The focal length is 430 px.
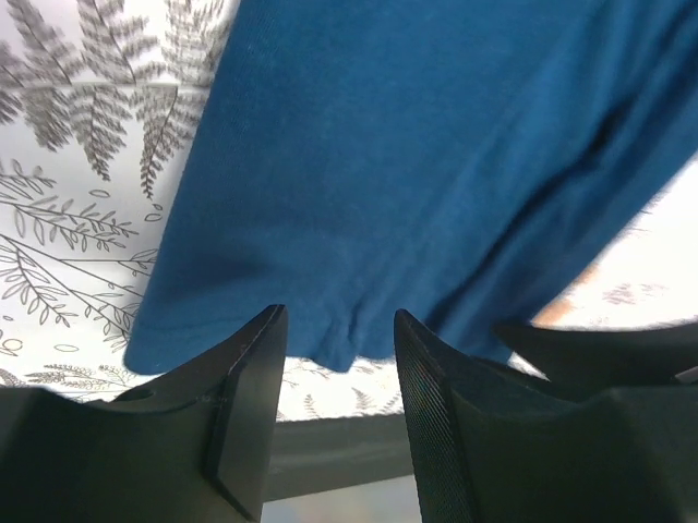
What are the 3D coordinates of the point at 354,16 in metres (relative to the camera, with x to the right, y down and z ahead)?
(0.004, -0.067, 0.115)

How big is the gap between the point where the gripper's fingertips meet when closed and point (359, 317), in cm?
6.1

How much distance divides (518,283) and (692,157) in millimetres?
102

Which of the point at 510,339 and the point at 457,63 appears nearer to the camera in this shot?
the point at 457,63

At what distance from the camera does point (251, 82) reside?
11.6 cm

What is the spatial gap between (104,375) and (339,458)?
0.701ft

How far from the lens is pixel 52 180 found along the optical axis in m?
0.117

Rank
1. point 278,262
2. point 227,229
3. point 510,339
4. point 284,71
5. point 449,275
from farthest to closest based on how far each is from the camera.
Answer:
1. point 510,339
2. point 449,275
3. point 278,262
4. point 227,229
5. point 284,71

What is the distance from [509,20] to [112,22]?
112 millimetres

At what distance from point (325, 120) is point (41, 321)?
120mm

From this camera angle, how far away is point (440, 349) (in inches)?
4.07

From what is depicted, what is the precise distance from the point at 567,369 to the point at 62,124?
0.257m

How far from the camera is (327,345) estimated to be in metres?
0.216

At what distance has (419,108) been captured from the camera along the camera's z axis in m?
0.144

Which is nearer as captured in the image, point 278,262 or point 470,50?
point 470,50

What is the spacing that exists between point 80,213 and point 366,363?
17.0 centimetres

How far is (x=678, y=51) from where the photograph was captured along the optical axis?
0.530ft

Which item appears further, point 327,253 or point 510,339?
point 510,339

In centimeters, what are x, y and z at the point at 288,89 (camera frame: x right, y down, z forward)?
(-1.5, -5.0, 12.2)

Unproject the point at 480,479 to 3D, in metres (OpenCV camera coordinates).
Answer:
(0.019, 0.029, 0.058)

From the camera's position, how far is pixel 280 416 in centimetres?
25.6

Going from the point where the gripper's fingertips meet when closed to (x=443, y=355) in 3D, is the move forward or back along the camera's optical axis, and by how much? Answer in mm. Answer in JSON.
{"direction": "back", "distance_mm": 51}

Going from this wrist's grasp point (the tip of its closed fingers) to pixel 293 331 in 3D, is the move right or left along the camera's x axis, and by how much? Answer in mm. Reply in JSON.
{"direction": "left", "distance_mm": 20}

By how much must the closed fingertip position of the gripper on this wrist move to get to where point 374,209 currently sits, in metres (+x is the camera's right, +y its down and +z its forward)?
(0.015, -0.040, 0.017)

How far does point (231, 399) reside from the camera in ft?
0.255

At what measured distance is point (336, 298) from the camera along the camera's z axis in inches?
7.67

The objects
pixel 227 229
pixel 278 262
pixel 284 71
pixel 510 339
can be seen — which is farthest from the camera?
pixel 510 339
